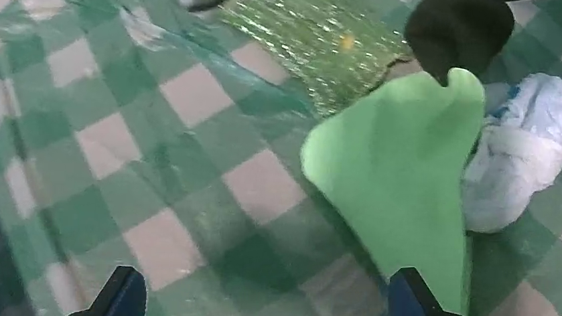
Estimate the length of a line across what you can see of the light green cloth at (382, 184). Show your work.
Actual size ≈ 7.4 cm
Edge pixels: (308, 179), (459, 191)
Apparent size = sqrt((459 - 308)^2 + (191 - 179)^2) = 151 px
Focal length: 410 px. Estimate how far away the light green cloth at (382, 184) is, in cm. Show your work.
Distance from the camera = focal length * actual size / apparent size = 410 * 7.4 / 151 = 20.1 cm
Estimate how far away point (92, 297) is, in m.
0.184
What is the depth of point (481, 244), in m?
0.181
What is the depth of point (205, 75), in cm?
23.8
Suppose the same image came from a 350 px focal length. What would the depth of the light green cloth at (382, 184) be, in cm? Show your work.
Distance from the camera = focal length * actual size / apparent size = 350 * 7.4 / 151 = 17.2 cm
